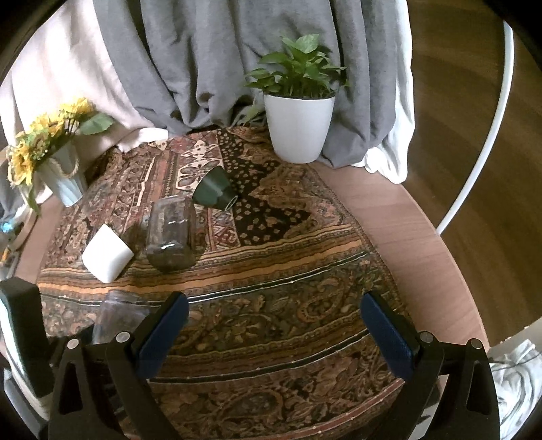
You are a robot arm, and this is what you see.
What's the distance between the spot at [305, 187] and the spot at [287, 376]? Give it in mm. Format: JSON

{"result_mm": 308}

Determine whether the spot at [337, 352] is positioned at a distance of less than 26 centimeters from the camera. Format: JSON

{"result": true}

